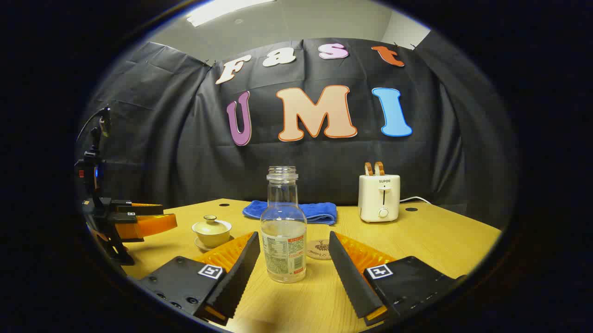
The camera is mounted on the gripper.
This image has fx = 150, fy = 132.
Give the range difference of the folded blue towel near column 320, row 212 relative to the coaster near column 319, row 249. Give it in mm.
Roughly 170 mm.
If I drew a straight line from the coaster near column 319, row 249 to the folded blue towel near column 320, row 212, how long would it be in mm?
Roughly 174 mm.
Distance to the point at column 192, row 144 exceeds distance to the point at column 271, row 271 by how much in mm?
Roughly 530 mm.
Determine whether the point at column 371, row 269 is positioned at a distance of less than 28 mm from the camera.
No.
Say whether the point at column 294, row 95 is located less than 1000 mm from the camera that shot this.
Yes.
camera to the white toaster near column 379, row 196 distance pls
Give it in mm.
Roughly 335 mm.
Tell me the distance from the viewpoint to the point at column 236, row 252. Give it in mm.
Roughly 93 mm.
